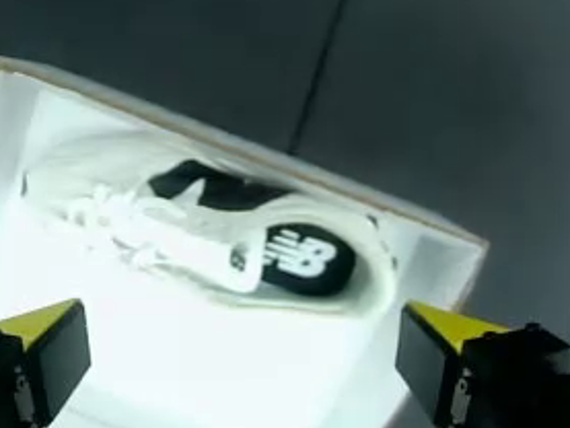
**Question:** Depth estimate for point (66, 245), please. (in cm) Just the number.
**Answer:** 36.1

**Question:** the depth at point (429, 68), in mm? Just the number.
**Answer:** 356

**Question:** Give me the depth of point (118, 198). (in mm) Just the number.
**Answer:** 279

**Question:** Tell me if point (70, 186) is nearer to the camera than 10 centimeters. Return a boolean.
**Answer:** False

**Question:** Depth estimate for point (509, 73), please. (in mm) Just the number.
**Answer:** 363

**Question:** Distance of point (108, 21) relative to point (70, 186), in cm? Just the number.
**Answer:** 15.0

